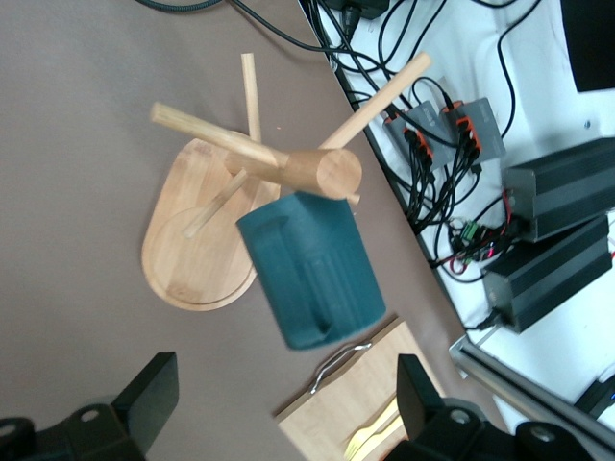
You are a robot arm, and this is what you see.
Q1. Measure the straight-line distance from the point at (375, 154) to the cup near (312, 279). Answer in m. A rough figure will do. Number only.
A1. 0.34

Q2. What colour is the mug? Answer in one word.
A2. Teal

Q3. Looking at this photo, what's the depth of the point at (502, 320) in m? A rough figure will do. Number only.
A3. 0.65

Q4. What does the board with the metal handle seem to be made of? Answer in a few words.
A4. Light-coloured wood

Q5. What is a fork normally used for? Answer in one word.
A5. Eating

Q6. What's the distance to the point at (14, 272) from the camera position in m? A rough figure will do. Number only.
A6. 0.38

